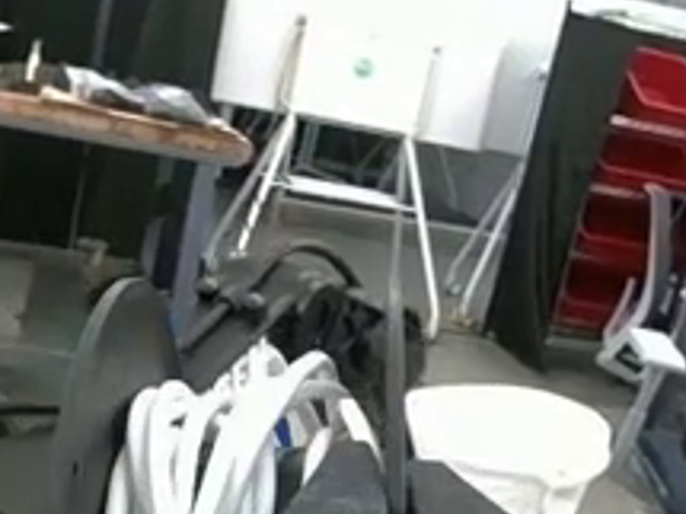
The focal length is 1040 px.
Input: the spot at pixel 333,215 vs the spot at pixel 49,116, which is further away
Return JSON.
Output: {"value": "spot at pixel 333,215"}
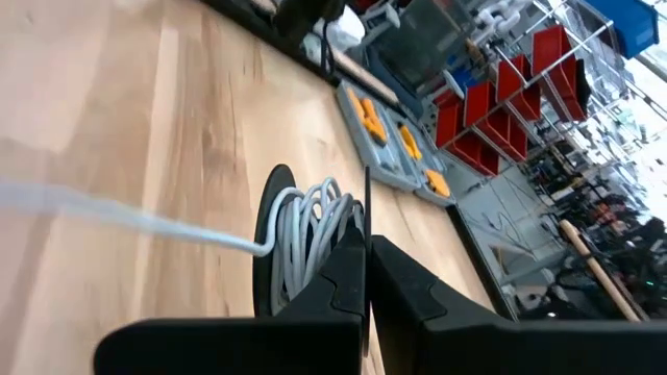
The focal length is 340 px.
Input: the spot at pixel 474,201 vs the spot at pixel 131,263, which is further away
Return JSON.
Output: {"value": "spot at pixel 474,201"}
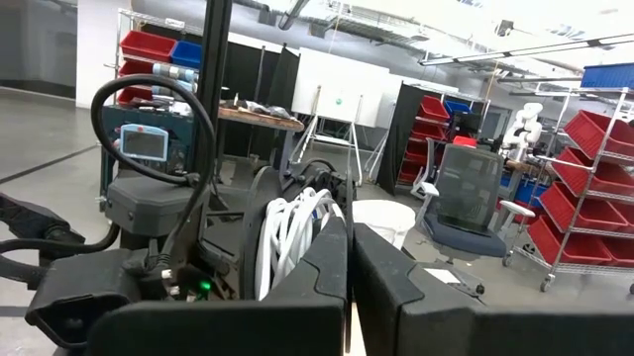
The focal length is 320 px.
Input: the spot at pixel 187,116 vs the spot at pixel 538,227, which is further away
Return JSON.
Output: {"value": "spot at pixel 538,227"}
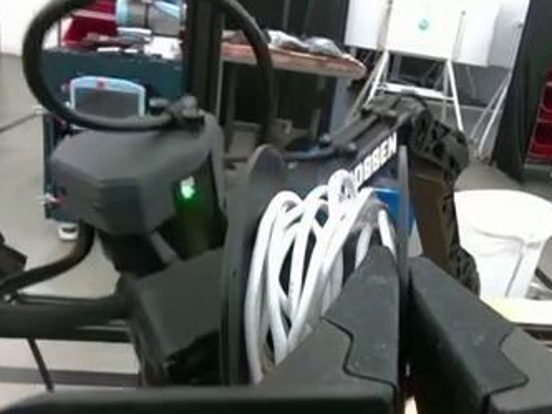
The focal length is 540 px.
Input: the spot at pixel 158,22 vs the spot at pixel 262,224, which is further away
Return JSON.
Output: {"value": "spot at pixel 158,22"}
